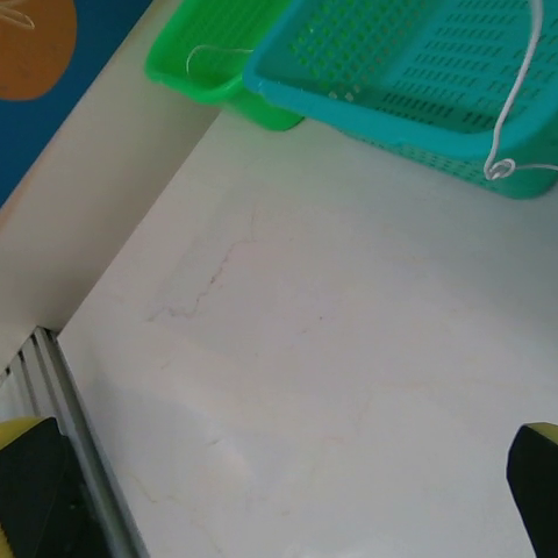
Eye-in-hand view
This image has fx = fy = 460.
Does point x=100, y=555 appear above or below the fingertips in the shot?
below
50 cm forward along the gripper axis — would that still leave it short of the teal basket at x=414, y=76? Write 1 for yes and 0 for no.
0
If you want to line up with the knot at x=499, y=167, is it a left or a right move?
right
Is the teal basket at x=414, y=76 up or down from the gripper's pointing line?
up
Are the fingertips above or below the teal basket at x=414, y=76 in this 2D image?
below
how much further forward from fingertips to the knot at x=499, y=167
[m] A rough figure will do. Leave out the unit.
0.16
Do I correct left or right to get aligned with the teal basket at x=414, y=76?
right
